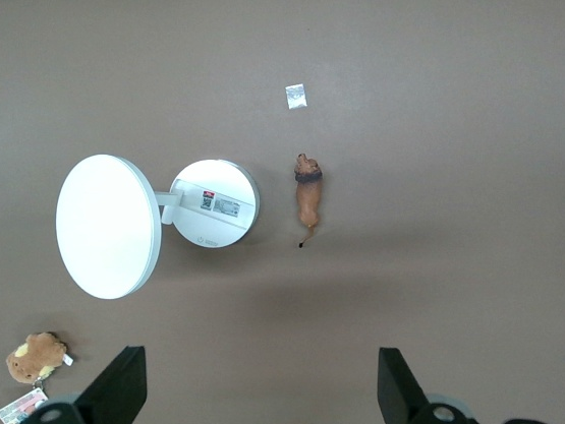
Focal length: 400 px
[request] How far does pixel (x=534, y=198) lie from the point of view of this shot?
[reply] 51.4 cm.
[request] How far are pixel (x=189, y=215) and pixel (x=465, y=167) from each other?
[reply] 37.1 cm.
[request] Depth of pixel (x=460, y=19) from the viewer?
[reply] 49.0 cm.
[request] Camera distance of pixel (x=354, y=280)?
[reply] 55.1 cm.
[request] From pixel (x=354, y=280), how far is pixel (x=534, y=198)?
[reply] 26.2 cm.
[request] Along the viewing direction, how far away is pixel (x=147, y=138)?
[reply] 54.9 cm.
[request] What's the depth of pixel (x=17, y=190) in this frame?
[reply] 57.8 cm.
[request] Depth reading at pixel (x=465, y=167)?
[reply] 51.6 cm.
